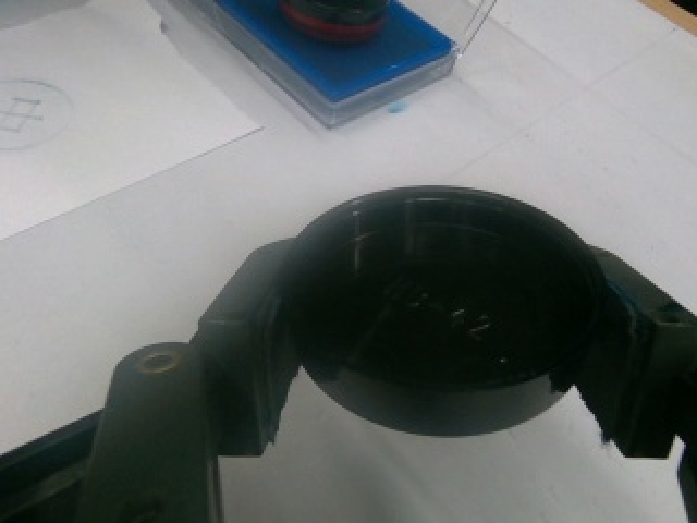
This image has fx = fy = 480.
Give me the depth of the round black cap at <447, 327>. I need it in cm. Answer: approximately 10.0 centimetres
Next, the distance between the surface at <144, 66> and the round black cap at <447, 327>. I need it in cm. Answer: approximately 18.8 centimetres
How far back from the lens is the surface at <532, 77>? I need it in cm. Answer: approximately 26.3 centimetres
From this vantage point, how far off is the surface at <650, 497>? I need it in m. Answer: approximately 0.139 metres
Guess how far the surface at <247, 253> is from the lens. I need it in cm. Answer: approximately 17.0 centimetres
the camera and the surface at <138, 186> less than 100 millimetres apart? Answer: no
